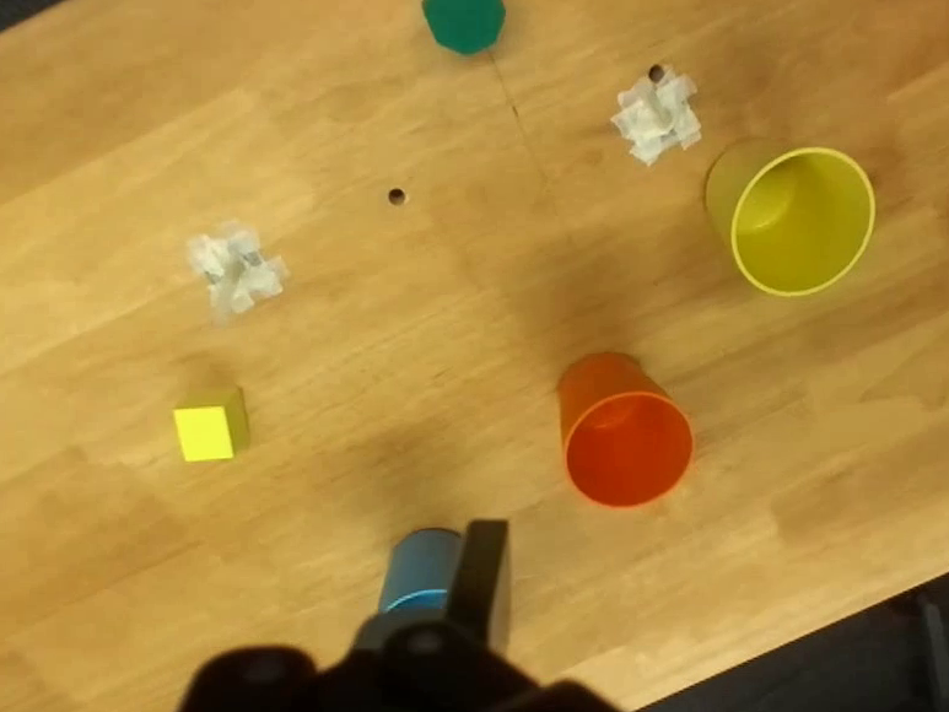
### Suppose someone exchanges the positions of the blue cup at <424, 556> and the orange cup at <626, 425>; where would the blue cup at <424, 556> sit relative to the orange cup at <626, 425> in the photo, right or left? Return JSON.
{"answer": "right"}

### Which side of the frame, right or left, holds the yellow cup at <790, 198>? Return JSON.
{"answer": "right"}

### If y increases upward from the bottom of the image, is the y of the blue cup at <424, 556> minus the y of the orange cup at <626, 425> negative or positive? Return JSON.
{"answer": "negative"}

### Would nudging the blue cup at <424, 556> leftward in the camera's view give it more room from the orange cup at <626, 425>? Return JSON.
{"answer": "yes"}

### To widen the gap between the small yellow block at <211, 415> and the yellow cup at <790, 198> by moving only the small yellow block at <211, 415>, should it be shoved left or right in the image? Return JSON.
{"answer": "left"}

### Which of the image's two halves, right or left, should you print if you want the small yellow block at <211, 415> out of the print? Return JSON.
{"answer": "right"}

